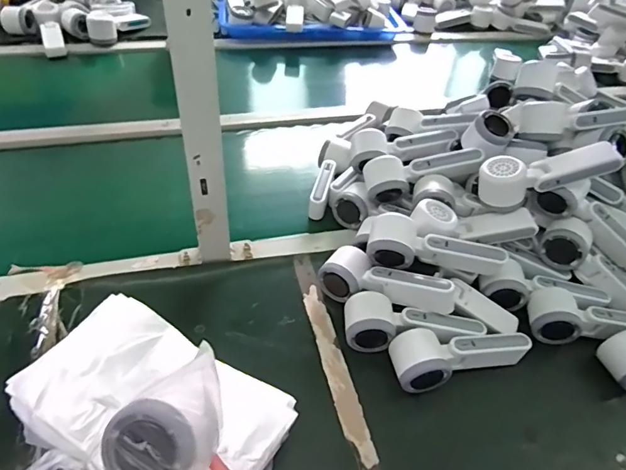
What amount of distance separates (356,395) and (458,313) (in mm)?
160

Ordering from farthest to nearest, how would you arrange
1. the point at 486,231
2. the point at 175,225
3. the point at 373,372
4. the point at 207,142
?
the point at 175,225, the point at 486,231, the point at 373,372, the point at 207,142

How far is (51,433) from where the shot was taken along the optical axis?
425 mm

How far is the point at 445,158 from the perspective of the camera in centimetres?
64.8

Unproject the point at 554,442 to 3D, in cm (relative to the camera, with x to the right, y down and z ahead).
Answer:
(26.3, 22.5, 50.4)

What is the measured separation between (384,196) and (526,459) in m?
0.368

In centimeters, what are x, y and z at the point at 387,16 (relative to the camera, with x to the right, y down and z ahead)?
(18.9, -55.4, 117.6)

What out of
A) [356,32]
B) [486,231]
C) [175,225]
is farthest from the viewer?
[356,32]

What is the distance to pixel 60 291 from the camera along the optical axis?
1.887 ft

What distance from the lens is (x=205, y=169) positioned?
1.706 feet

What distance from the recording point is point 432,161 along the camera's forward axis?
65.2 cm

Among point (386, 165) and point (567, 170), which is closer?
point (567, 170)

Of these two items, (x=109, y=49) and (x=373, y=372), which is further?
(x=109, y=49)

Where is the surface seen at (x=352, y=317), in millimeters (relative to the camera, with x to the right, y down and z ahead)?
(47, 98, 548)

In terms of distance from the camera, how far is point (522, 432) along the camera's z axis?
50.6 cm

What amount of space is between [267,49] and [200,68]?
2.608 feet

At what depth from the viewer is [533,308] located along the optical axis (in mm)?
592

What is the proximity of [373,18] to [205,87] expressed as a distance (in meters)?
0.836

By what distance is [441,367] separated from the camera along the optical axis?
50.1cm

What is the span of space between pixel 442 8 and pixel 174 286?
1.188 m

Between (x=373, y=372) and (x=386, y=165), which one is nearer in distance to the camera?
(x=373, y=372)

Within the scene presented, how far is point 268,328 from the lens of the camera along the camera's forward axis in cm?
57.0

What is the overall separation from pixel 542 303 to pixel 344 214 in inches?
11.45
